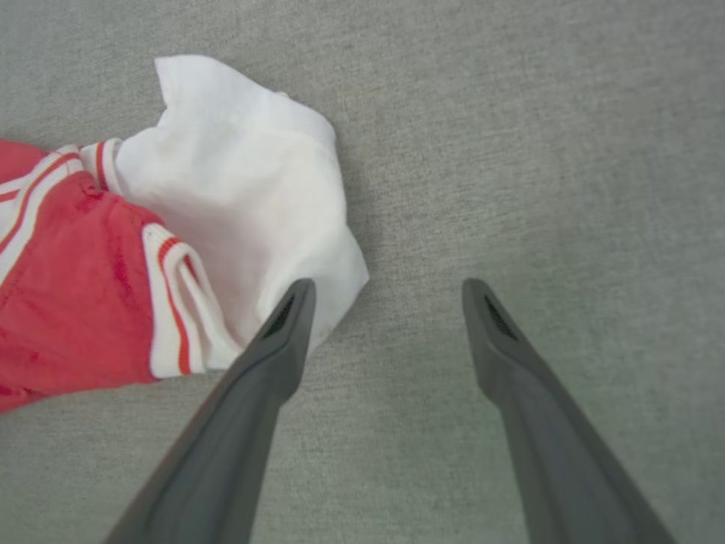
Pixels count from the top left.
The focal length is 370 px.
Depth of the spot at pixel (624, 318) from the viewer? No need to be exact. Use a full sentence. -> The camera's distance to the spot at pixel (624, 318) comes out to 11 centimetres.
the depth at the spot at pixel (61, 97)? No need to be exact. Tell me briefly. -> The depth at the spot at pixel (61, 97) is 18 centimetres.
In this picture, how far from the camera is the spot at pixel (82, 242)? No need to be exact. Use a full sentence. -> From the viewpoint of this photo, the spot at pixel (82, 242) is 13 centimetres away.
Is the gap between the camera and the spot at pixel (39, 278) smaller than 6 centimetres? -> no
